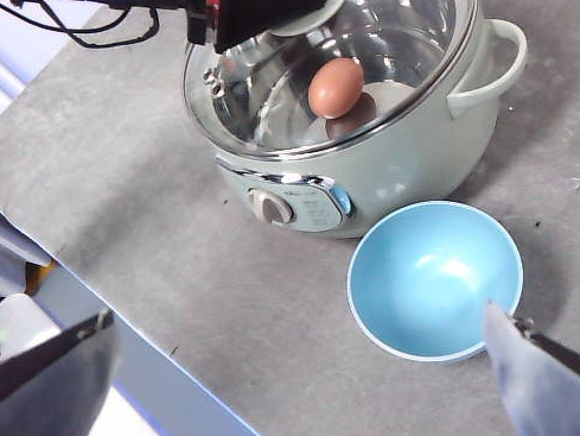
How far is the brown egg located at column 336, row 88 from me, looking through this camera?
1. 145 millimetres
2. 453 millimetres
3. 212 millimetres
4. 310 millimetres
2.
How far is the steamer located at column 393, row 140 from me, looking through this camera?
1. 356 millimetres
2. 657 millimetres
1.
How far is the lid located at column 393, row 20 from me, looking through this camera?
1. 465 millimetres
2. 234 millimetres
1.
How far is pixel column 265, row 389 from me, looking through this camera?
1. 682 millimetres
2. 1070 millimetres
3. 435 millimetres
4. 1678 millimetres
3.
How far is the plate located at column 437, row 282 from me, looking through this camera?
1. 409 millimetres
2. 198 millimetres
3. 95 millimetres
1.
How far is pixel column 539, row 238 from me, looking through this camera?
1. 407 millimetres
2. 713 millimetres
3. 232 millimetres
1.
